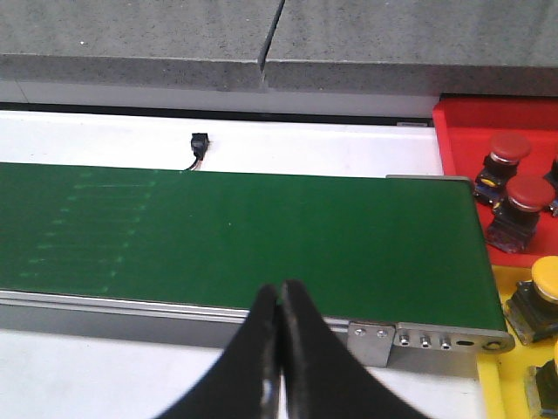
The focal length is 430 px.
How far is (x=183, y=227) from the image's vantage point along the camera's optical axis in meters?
0.38

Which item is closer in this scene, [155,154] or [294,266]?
[294,266]

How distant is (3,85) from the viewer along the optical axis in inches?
24.49

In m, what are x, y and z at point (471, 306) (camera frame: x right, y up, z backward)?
(0.136, -0.077, -0.310)

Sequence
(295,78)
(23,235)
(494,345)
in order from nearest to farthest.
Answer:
(494,345)
(23,235)
(295,78)

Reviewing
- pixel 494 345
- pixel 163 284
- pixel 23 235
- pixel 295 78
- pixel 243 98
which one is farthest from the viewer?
pixel 243 98

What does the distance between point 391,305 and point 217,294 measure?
13.1 centimetres

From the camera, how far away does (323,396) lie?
65 mm

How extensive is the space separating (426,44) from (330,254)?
0.32 metres

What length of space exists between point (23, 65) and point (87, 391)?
445mm

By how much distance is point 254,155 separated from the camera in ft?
1.78

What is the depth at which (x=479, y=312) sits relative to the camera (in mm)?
307

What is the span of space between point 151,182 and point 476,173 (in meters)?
0.36

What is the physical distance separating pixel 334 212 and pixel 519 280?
170 millimetres

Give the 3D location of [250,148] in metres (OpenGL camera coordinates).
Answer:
(-0.041, 0.067, -0.554)

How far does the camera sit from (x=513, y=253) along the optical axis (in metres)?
0.41

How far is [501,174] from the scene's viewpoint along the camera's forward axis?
0.43 metres

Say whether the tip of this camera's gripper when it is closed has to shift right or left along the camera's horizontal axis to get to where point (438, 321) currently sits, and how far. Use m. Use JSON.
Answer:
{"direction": "right", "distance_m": 0.110}

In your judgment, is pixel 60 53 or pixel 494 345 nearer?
pixel 494 345

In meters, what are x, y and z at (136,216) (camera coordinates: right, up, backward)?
(-0.133, -0.015, -0.391)

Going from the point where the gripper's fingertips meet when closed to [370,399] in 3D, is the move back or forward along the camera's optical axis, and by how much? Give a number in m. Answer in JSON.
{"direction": "back", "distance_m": 0.053}

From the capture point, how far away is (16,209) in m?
0.41

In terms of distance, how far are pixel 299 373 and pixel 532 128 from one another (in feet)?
1.86

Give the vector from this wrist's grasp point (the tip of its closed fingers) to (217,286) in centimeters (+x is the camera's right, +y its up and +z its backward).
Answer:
(-5.2, -3.6, -21.9)

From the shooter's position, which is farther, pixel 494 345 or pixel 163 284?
pixel 163 284

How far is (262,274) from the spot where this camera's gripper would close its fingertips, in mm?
227

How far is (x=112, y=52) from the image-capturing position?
0.55m
